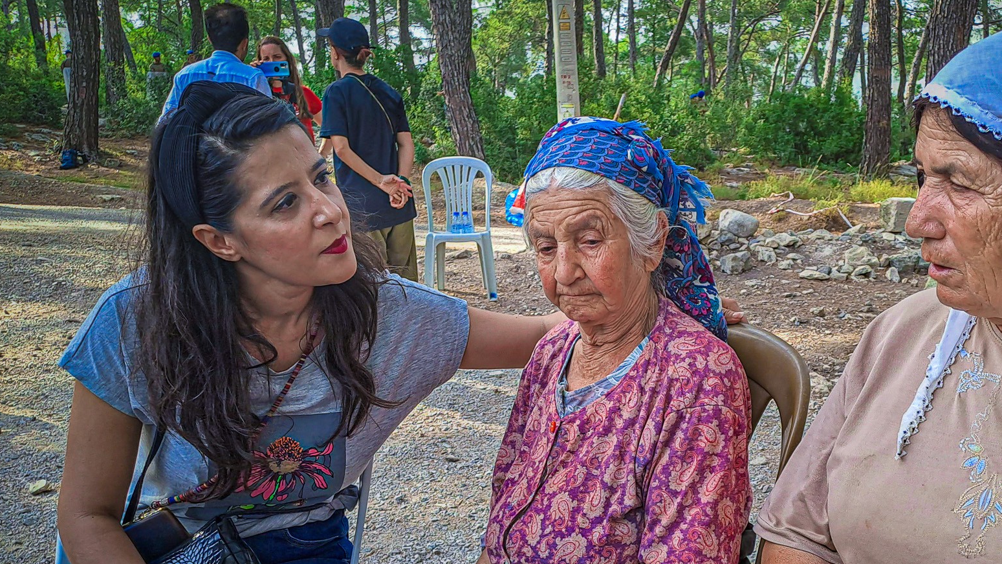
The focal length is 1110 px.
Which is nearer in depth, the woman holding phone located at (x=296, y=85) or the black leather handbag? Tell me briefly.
The black leather handbag is in front.
